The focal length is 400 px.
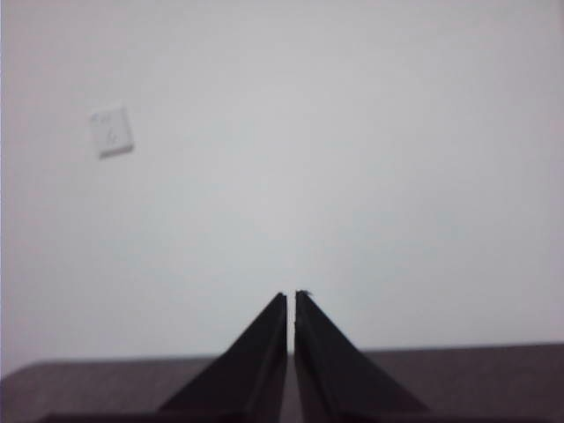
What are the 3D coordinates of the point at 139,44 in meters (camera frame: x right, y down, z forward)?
(-0.299, -0.331, 0.799)

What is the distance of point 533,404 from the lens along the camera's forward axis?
54.2cm

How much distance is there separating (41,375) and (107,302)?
22.5cm

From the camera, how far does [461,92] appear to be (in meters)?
0.682

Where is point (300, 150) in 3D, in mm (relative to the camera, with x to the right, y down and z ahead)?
(21, -114, 752)

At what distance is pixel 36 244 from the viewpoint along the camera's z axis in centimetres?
91.6

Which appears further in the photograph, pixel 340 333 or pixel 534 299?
pixel 534 299

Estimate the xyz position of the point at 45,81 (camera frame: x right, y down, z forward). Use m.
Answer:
(-0.521, -0.275, 0.853)

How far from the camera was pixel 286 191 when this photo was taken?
0.767 meters

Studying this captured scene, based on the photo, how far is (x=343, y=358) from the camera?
0.084 meters

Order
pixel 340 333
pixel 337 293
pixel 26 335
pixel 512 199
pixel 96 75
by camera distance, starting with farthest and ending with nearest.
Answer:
pixel 26 335, pixel 96 75, pixel 337 293, pixel 512 199, pixel 340 333

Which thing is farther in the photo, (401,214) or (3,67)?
(3,67)

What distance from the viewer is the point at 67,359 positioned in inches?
37.02

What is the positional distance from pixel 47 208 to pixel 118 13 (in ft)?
1.472

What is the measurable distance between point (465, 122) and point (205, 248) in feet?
1.789

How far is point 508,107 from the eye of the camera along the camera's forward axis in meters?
0.667

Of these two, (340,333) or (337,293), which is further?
(337,293)

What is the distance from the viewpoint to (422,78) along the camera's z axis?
2.274 feet

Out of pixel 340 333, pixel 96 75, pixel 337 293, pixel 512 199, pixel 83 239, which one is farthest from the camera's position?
pixel 83 239

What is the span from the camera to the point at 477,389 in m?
0.597

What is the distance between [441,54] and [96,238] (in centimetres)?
78.3

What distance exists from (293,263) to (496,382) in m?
0.384

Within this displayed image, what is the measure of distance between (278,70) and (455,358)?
1.965 ft
